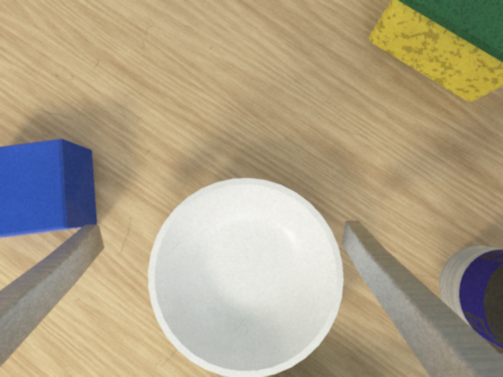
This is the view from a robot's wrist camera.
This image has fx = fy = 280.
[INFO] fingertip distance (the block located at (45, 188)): 9cm
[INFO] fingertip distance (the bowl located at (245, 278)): 4cm
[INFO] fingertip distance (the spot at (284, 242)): 4cm
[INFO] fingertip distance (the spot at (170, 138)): 7cm
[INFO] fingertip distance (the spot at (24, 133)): 14cm
